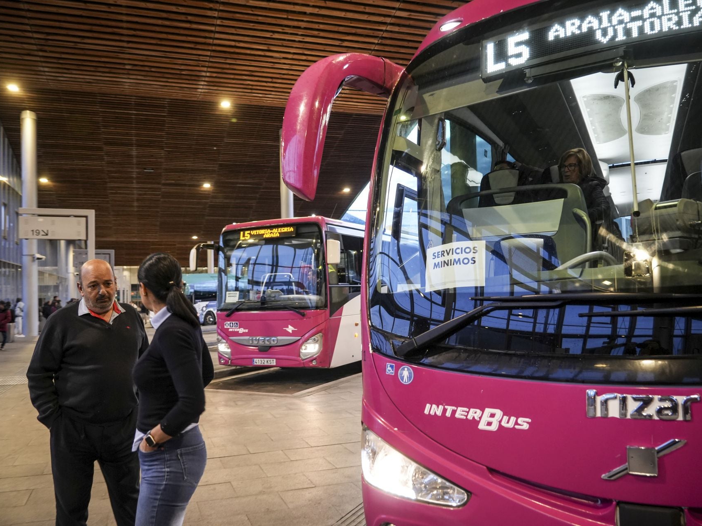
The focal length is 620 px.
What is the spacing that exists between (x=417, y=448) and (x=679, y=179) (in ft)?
4.54

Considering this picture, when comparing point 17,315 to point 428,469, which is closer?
point 428,469

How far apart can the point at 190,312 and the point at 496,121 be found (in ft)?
5.25

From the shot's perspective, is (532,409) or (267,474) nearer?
(532,409)

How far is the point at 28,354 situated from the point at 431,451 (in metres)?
17.0

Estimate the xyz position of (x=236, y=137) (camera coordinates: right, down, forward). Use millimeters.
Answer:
(-4154, -4577, 22318)

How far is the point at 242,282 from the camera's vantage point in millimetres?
10826

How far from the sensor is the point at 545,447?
2006 millimetres

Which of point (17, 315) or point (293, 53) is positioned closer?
point (293, 53)

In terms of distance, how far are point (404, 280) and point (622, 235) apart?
0.86 m

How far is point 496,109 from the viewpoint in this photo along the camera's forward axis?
2.76m

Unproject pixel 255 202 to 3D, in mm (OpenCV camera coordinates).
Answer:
(-5081, -3228, 32724)

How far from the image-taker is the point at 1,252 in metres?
26.5

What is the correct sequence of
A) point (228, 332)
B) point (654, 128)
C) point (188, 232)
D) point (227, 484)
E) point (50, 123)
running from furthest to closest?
point (188, 232) → point (50, 123) → point (228, 332) → point (227, 484) → point (654, 128)

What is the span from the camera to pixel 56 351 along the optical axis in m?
3.20

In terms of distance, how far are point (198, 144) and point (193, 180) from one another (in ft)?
17.7

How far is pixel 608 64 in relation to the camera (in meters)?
2.45

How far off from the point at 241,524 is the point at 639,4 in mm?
3737

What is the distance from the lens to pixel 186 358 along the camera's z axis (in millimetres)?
2480

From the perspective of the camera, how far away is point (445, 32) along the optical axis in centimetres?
291

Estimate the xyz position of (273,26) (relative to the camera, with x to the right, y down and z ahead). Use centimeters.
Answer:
(-144, -440, 1143)

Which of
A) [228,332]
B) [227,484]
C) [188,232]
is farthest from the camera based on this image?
[188,232]

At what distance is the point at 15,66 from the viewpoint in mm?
12987
